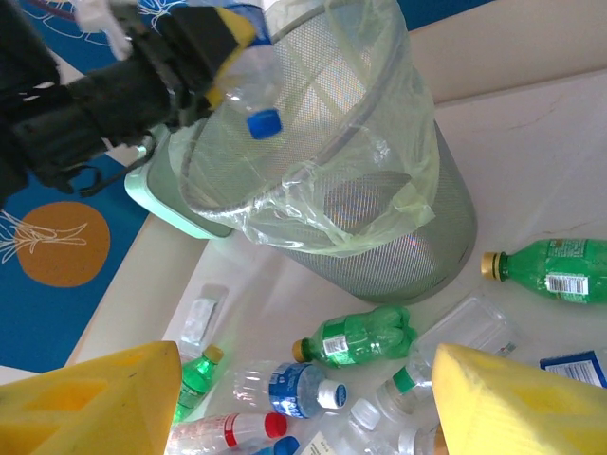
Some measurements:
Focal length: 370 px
Report the point-to-point distance between the spot at pixel [437, 317] and the spot at pixel [262, 417]. Report lengths in cm. Format: JSON
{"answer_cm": 26.5}
Report the point-to-point distance between the spot at pixel [583, 184] and the spot at pixel [564, 206]. Report lengths in cm. Format: JSON
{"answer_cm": 3.2}
Report the point-to-point distance between the spot at pixel [335, 81] and the spot at pixel [311, 331]. Report lengths in cm. Format: JSON
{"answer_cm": 34.5}
Is the spot at pixel [564, 206] farther from the camera than the spot at pixel [311, 331]? Format: JSON
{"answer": false}
Tell me the distance from the viewpoint to the spot at pixel [437, 317]. Report lengths in cm. Format: JSON
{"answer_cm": 44.4}
Find which of the spot at pixel [262, 417] and the spot at pixel [583, 184] lies farther from the camera. Format: JSON
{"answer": "spot at pixel [262, 417]"}
